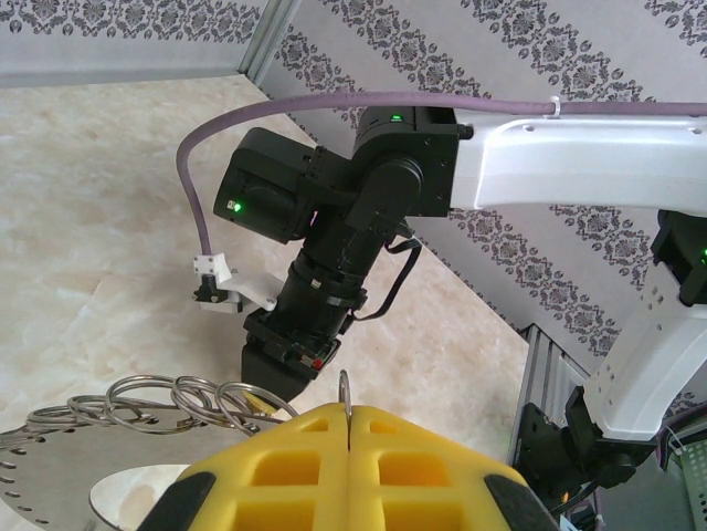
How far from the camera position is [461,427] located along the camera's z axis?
0.53 m

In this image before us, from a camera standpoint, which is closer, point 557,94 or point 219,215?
point 219,215

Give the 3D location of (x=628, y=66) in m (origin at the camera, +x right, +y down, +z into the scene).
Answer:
(0.392, -0.281, 0.597)

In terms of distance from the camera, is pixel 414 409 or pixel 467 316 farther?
pixel 467 316

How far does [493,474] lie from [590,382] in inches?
18.67

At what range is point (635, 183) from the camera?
26.3cm

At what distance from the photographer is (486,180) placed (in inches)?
10.41

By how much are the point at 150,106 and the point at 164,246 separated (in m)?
0.25

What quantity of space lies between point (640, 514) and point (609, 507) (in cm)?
7.0

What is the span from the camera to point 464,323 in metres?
0.68

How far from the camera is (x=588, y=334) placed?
2.509 ft

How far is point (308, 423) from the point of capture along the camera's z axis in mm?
82

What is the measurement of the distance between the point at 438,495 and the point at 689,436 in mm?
921

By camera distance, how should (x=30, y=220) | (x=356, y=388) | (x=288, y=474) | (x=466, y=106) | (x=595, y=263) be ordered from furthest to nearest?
(x=595, y=263)
(x=356, y=388)
(x=30, y=220)
(x=466, y=106)
(x=288, y=474)

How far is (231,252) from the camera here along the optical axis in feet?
1.64

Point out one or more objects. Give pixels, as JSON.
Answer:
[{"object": "perforated metal disc", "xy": [55, 481]}]

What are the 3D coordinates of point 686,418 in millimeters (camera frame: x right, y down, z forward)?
(579, 254, 730)

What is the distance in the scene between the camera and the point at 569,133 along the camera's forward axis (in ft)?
0.82
